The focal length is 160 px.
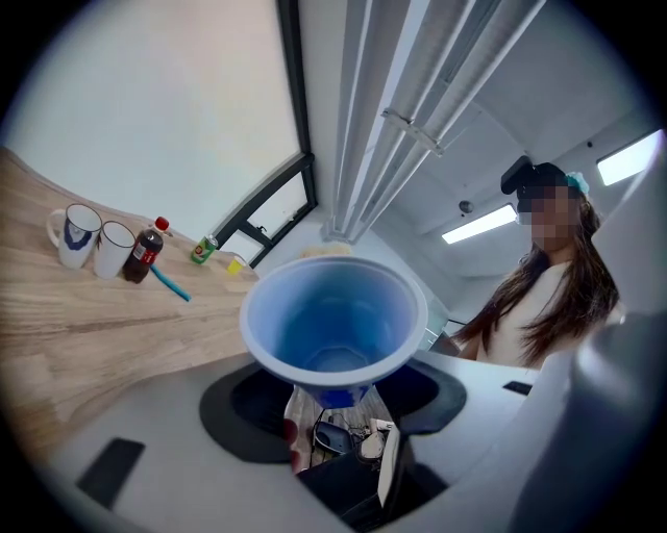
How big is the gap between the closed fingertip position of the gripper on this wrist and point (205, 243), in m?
0.644

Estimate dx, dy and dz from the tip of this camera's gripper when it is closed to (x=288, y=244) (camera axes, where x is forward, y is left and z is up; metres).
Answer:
(2.009, 0.624, 0.396)

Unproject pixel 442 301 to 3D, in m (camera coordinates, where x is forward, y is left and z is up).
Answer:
(3.208, -2.566, -0.766)

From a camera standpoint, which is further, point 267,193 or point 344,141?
point 267,193

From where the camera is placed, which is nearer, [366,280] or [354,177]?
[366,280]

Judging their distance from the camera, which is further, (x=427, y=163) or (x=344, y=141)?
(x=427, y=163)

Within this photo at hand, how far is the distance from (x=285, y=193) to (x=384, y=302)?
1.696 metres

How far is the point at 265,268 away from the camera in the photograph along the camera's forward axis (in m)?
2.062

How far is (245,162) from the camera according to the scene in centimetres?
88.3

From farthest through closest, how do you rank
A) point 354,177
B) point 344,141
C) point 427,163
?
point 427,163 > point 354,177 > point 344,141

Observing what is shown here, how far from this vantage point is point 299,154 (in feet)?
4.000

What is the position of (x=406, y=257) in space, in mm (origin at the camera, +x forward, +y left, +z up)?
(3201, -1603, 240)

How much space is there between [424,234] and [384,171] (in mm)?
2658

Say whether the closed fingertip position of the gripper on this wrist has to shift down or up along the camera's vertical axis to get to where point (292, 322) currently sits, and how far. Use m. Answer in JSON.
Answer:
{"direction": "up", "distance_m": 0.023}

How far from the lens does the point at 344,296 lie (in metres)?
0.089

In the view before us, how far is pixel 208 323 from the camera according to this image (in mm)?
354

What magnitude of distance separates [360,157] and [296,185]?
71.5cm

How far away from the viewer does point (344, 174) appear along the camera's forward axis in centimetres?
149.3

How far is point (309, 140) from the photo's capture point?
109.3 centimetres

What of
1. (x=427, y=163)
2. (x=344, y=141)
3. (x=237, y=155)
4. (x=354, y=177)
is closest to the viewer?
(x=237, y=155)

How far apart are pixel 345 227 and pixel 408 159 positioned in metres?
2.020

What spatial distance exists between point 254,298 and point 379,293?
6.0 cm

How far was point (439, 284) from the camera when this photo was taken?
3231 millimetres

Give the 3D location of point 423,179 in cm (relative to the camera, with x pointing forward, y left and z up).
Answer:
(224.9, -154.8, 152.3)

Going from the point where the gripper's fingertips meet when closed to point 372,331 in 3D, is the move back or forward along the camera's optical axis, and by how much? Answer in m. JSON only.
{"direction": "back", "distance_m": 0.023}

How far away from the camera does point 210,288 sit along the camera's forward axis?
47.6 cm

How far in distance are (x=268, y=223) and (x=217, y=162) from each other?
98.2cm
